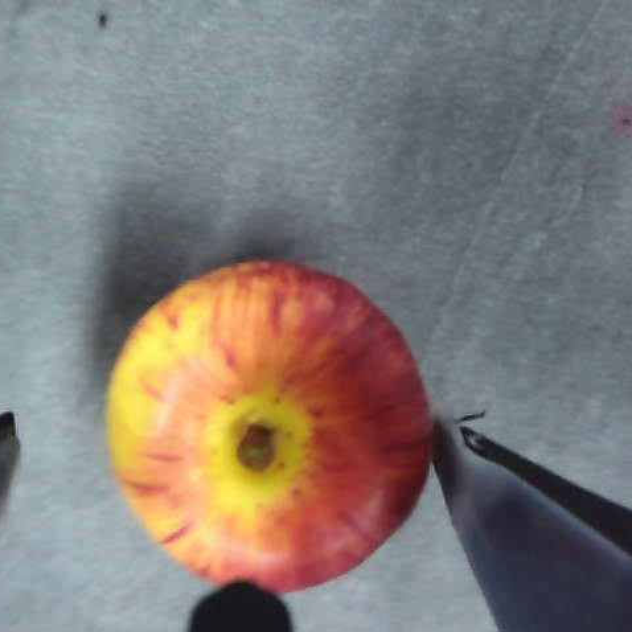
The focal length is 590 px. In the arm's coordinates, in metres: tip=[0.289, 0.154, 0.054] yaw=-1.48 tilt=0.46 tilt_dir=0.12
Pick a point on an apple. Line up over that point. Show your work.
Apple: pixel (266, 423)
Going straight down, the gripper lands at: (230, 430)
Error right in the image ≈ 0.007 m
Error up in the image ≈ 0.003 m
Image right, in the arm's axes = (cos(yaw), sin(yaw)) = (cos(-1.48), sin(-1.48)) = (0.091, -0.996)
Image up, in the arm's axes = (-sin(yaw), cos(yaw)) = (0.996, 0.091)
Move = error right · image right + error up · image up = 0.007 · (0.091, -0.996) + 0.003 · (0.996, 0.091) = (0.004, -0.007) m
New position = tip + move = (0.289, 0.154) + (0.004, -0.007) = (0.293, 0.147) m
Distance to move = √(0.004² + (-0.007)²) = 0.008 m
Already lined up (within 0.02 m)? 0.008 < 0.02, so yes
